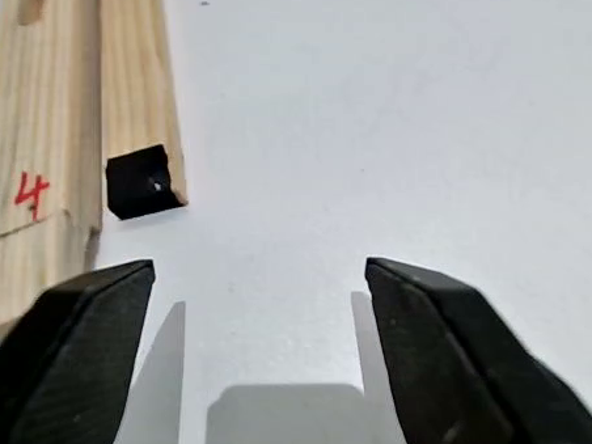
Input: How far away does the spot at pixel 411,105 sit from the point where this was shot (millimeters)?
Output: 146 mm
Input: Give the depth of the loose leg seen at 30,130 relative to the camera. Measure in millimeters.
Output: 131 mm
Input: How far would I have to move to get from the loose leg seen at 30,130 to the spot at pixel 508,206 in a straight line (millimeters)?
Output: 157 mm
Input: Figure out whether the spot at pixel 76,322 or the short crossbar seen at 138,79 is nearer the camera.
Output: the spot at pixel 76,322
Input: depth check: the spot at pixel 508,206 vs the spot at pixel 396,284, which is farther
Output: the spot at pixel 508,206
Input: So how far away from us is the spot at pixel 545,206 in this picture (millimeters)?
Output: 125 mm
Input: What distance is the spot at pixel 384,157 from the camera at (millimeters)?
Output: 138 mm
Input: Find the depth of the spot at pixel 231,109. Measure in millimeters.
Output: 152 mm
